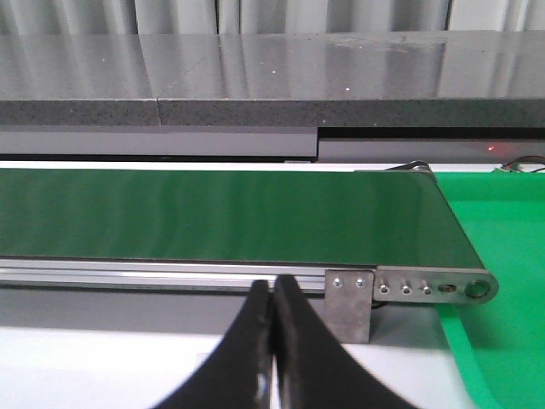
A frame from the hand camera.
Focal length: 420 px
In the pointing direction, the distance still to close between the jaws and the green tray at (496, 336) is 15.3 centimeters.
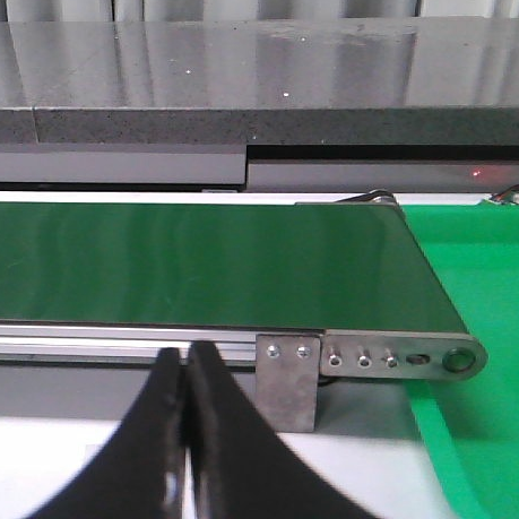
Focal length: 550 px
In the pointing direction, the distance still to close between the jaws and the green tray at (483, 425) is 15.2 centimeters.
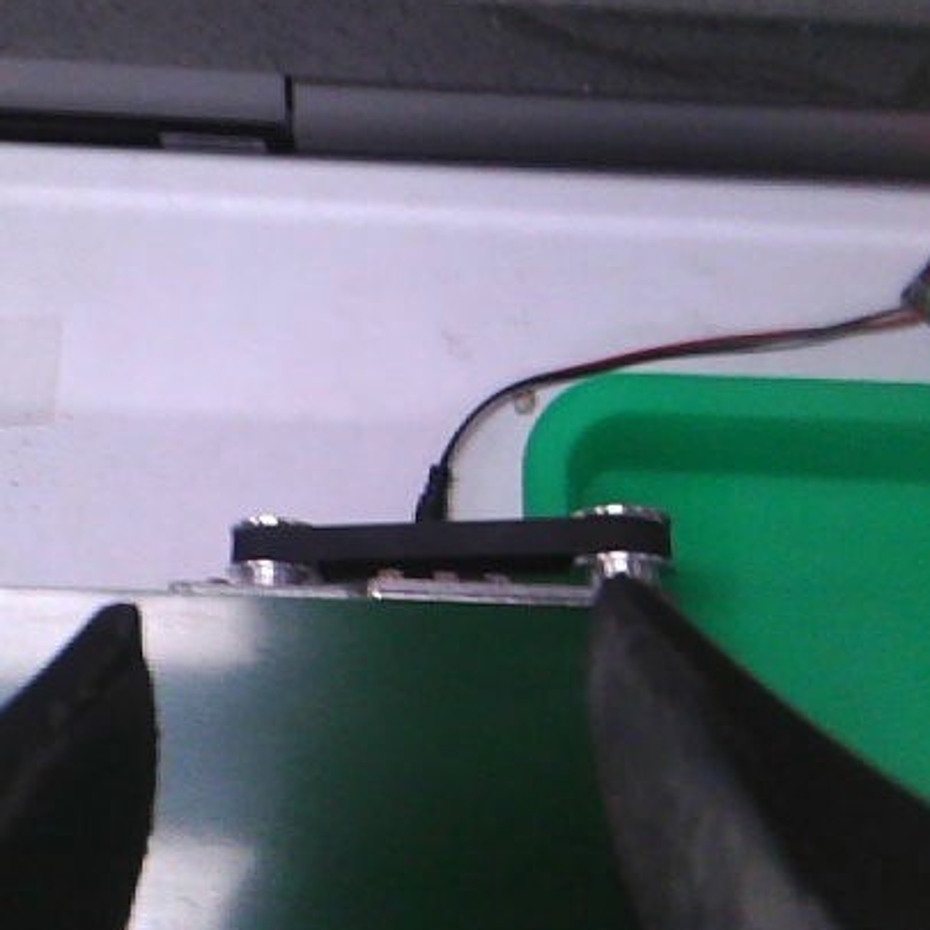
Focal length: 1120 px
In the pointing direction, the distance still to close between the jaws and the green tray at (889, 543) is 21.7 centimeters.
